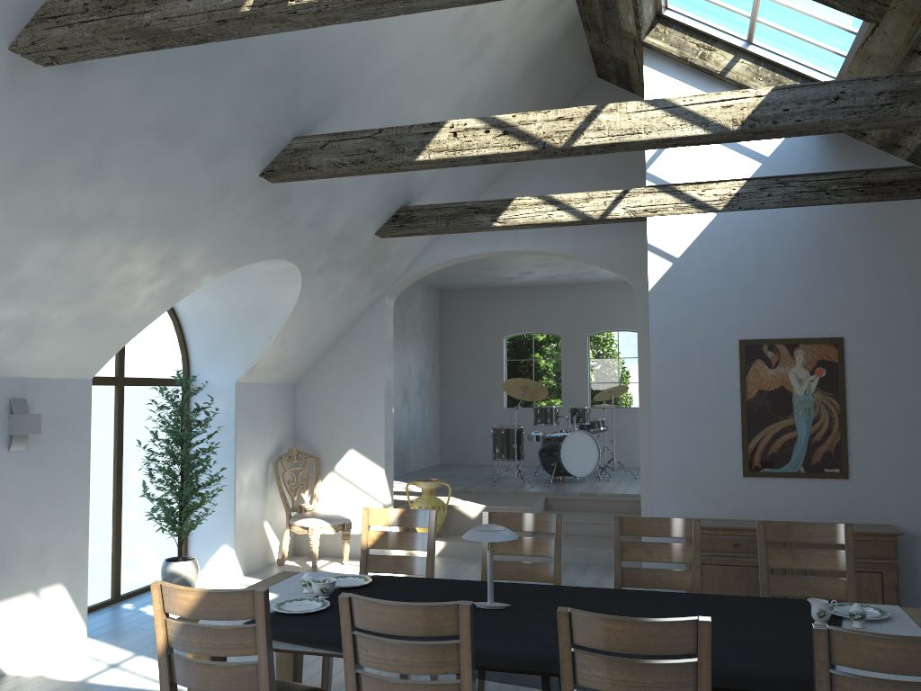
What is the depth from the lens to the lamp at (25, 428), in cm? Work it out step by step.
Edge pixels: (22, 398), (22, 450)
True span across the view ≈ 32.7 cm
Apparent span = 450 - 398 = 52 px
Focal length ≈ 800 px
Depth = focal length × true span / apparent span = 800 × 32.7 / 52 = 503.1 cm
